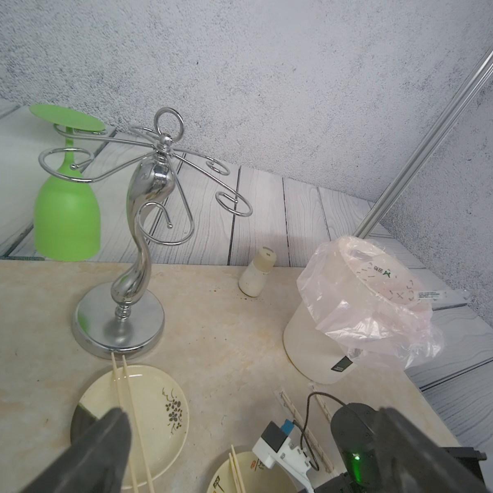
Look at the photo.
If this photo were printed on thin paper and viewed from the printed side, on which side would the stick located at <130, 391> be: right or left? left
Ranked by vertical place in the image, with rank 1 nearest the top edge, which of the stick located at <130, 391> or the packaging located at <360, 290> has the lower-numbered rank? the packaging
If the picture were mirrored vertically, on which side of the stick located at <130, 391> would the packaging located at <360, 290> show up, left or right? right
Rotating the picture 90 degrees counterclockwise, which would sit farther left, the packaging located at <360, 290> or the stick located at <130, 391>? the packaging
